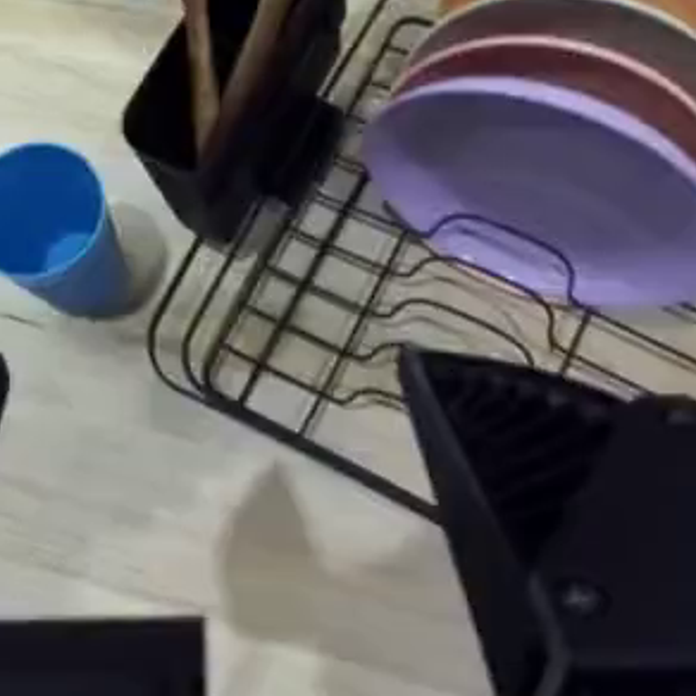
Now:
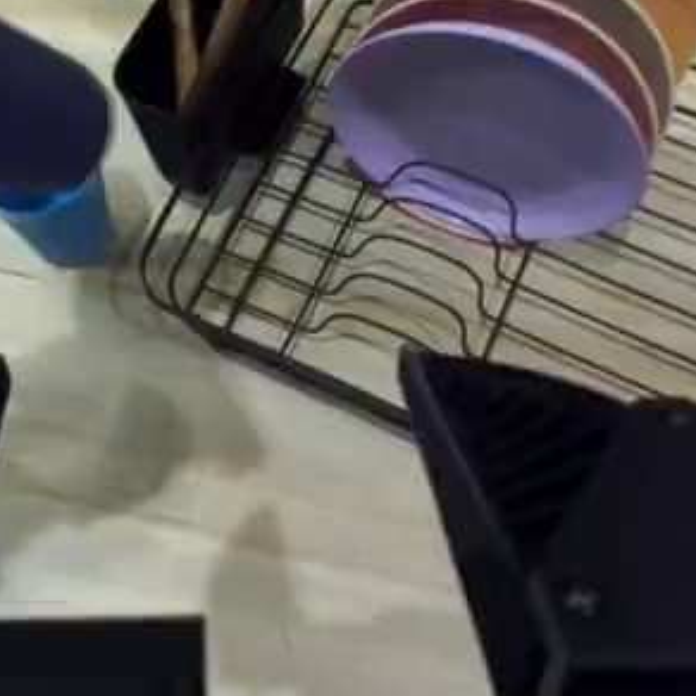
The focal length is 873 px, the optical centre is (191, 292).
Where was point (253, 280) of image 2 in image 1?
[277, 338]
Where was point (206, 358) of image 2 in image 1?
[218, 423]
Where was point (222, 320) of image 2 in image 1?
[241, 384]
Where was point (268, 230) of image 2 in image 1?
[294, 282]
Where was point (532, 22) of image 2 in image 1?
[594, 77]
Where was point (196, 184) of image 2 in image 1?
[218, 234]
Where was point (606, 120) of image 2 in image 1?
[678, 187]
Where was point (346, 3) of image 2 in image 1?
[390, 23]
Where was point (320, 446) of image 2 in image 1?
[344, 528]
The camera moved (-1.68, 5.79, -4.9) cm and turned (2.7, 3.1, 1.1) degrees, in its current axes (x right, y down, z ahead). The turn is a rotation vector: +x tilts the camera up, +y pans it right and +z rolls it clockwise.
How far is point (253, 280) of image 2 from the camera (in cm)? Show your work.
Match in image 1: (277, 338)
Lens distortion: small
Corrected for the turn = (277, 338) rotated by (-2.7, -3.1, -1.1) degrees = (231, 378)
Parallax in y = 378 - 280 = 98 px
Pixels from centre = 378 - 292 = 86 px
Depth = (focal length · move down - pixels from centre · move ahead) / parallax = (873 · 5.79 - 86 · (-4.9)) / 98 = (5054.67 - (-421.4)) / 98 = 5476.07 / 98 = 55.9 cm
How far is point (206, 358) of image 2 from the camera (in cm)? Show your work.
Match in image 1: (218, 423)
Lens distortion: small
Corrected for the turn = (218, 423) rotated by (-2.7, -3.1, -1.1) degrees = (174, 465)
Parallax in y = 465 - 358 = 107 px
Pixels from centre = 465 - 292 = 173 px
Depth = (focal length · move down - pixels from centre · move ahead) / parallax = (873 · 5.79 - 173 · (-4.9)) / 107 = (5054.67 - (-847.7)) / 107 = 5902.37 / 107 = 55.2 cm
